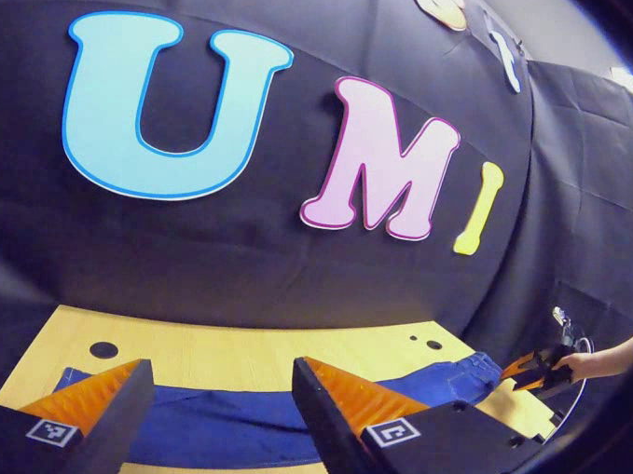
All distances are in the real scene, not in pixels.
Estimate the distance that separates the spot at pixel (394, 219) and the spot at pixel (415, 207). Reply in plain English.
Just about 4.8 centimetres.
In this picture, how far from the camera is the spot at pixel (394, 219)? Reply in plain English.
Roughly 49.5 centimetres from the viewpoint.
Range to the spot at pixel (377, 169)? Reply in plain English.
It's about 44.0 centimetres away.
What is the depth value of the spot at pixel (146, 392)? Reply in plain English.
11.3 centimetres.
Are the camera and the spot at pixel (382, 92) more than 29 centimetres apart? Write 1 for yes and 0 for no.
1
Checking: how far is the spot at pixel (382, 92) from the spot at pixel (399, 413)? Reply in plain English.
Best guess: 43.4 centimetres.
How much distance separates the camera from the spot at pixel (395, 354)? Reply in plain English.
Looks like 50.5 centimetres.
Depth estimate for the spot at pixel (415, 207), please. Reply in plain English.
It's roughly 50.2 centimetres from the lens.
